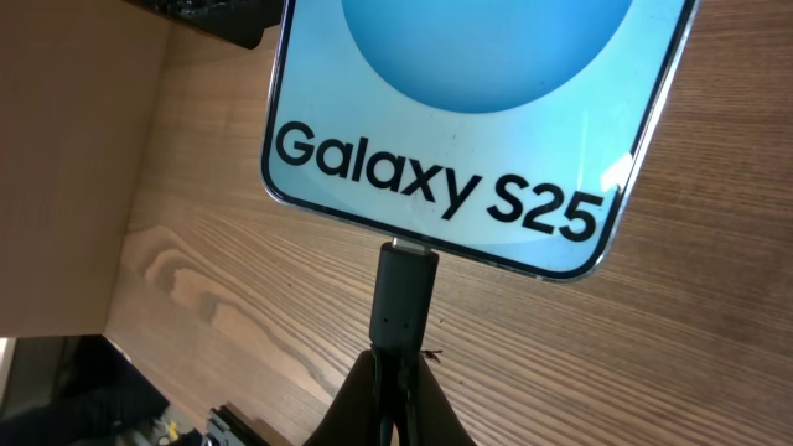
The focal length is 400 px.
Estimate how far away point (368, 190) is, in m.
0.075
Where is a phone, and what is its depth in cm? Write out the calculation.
Location: (464, 112)
Opposite edges: (264, 140), (648, 140)
Size in the image = 648 − 264 = 384 px
Real size ≈ 6.8 cm
Depth = focal length × real size / size in the image = 400 × 6.8 / 384 = 7.1 cm
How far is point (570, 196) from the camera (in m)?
0.066
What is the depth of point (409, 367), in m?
0.082
